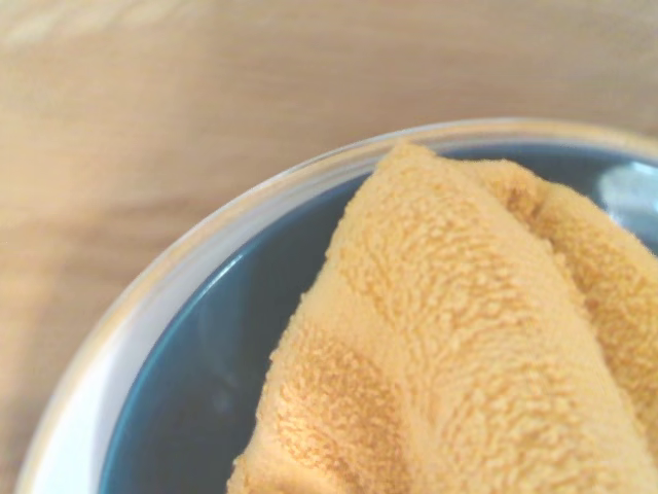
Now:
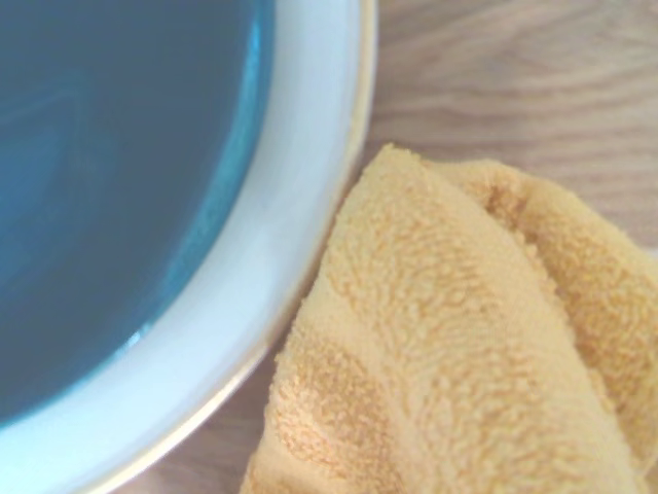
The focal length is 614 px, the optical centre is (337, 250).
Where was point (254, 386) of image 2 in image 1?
out of view
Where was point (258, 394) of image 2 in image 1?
out of view
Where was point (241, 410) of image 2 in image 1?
out of view
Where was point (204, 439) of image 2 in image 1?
out of view
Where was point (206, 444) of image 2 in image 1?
out of view
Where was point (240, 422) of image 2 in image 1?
out of view
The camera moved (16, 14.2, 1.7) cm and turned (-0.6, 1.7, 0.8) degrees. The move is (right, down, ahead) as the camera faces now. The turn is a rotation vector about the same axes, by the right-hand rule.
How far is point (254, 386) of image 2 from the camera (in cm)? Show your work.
Match in image 1: out of view, so can't triangulate
Estimated depth ≈ 17.2 cm
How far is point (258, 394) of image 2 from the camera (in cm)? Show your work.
Match in image 1: out of view, so can't triangulate
Estimated depth ≈ 17.2 cm
